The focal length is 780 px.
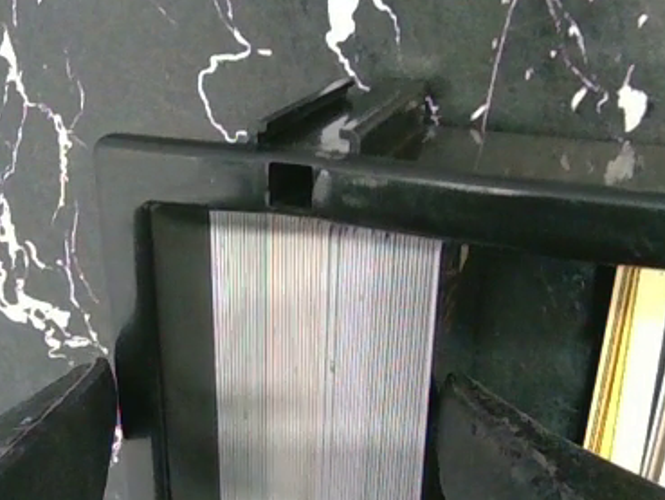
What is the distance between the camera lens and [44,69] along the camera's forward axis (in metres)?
0.21

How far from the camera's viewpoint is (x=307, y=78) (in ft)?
0.63

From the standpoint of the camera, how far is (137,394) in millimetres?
139

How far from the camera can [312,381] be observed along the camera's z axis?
0.14 metres

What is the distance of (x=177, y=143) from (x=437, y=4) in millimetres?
83

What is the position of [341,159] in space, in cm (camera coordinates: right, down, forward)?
(0.1, -1.2, 11.0)

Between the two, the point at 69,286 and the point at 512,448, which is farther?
the point at 69,286

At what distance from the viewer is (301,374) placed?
145 mm

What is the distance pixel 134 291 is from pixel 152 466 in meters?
0.04

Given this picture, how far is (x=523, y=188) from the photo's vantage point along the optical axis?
102 mm

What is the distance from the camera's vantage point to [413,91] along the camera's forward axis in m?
0.17

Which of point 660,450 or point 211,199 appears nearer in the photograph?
point 211,199

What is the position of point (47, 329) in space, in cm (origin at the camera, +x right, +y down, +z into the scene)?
(-9.2, 2.6, 24.6)

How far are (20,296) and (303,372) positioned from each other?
138 mm

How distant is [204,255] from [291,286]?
0.02 m

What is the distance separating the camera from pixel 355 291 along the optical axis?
0.14 m

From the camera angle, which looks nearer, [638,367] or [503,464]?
[503,464]

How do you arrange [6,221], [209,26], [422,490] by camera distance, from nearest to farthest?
[422,490]
[209,26]
[6,221]

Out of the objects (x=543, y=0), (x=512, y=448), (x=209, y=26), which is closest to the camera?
(x=512, y=448)

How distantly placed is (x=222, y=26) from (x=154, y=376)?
96 millimetres

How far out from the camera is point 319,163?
0.360 ft

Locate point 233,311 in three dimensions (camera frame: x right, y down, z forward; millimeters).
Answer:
(-18, 11, 143)

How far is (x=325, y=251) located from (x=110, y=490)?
0.556ft
